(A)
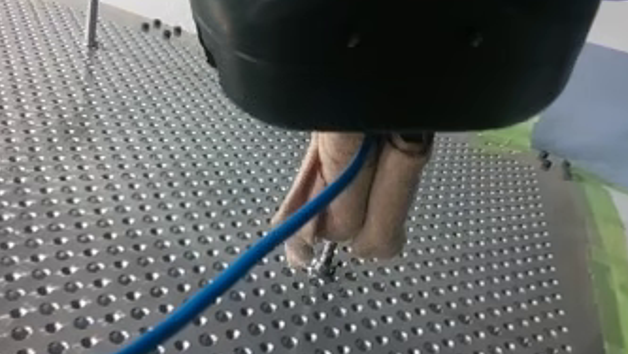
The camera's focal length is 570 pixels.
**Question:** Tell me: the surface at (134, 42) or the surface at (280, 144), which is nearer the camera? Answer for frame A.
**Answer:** The surface at (280, 144)

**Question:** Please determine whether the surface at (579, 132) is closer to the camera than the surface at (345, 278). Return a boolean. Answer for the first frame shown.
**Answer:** False

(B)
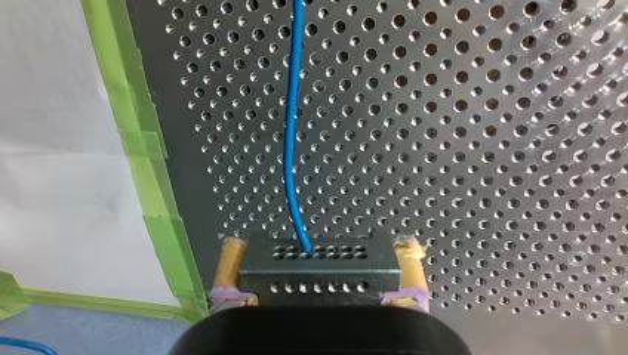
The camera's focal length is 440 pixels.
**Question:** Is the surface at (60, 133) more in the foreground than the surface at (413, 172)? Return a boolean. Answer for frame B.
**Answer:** False

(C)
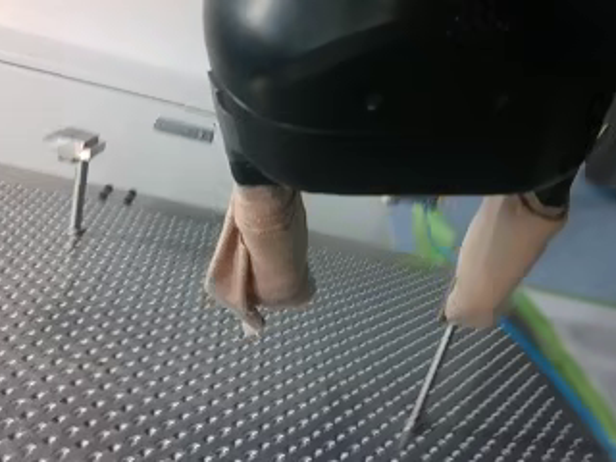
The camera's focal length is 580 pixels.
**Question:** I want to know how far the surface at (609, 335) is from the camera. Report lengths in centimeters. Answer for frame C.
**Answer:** About 78.5 centimetres

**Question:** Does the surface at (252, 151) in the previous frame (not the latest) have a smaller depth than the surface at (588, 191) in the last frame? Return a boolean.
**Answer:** True

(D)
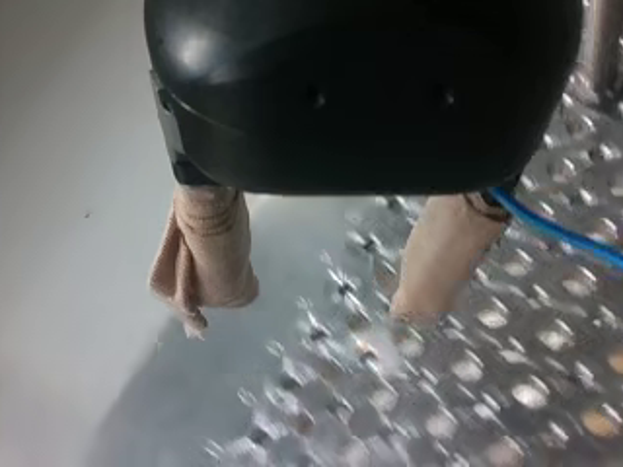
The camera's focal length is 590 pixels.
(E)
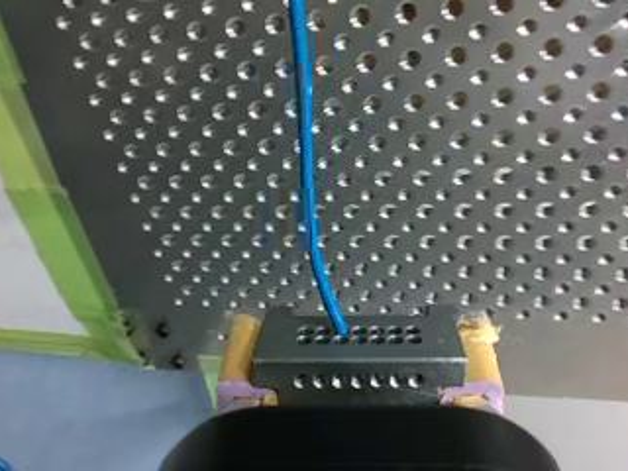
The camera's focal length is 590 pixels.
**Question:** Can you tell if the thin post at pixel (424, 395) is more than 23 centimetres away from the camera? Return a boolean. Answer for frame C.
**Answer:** True

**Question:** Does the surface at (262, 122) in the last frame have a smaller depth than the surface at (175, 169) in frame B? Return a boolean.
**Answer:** True

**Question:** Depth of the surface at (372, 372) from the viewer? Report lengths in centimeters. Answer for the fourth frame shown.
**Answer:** About 19.8 centimetres

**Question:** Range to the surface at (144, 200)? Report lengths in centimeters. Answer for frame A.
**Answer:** About 40.9 centimetres

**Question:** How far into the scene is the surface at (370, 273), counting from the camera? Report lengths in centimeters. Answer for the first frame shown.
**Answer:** About 40.0 centimetres

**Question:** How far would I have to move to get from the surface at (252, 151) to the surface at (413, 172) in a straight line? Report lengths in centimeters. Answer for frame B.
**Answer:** About 13.4 centimetres

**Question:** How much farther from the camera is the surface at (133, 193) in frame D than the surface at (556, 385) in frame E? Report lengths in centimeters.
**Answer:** 94.1 centimetres

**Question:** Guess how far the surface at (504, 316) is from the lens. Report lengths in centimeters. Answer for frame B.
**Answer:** About 39.7 centimetres

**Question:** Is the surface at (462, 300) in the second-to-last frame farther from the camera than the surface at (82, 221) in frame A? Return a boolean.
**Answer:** False

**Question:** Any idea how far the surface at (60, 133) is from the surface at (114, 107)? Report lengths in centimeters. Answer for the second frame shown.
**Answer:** About 7.7 centimetres

